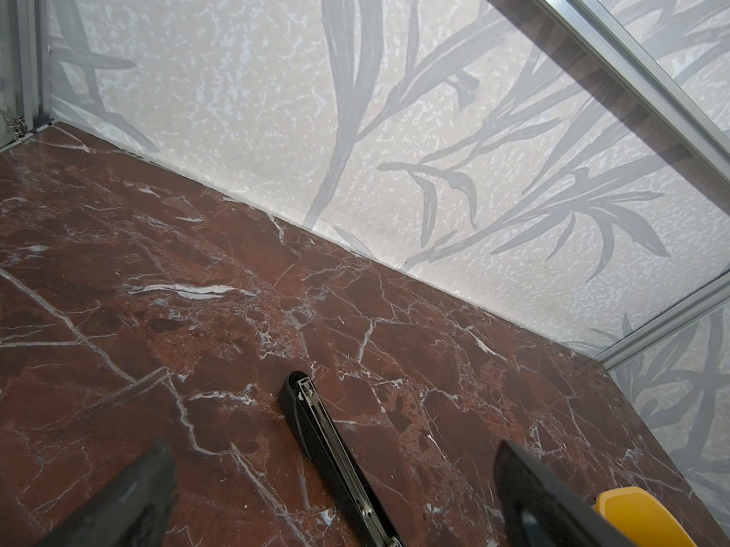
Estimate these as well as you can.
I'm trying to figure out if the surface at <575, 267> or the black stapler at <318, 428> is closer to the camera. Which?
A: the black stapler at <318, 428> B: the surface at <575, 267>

A

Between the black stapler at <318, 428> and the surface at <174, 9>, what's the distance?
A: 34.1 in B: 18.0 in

B

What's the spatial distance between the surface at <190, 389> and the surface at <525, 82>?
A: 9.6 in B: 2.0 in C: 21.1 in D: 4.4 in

C

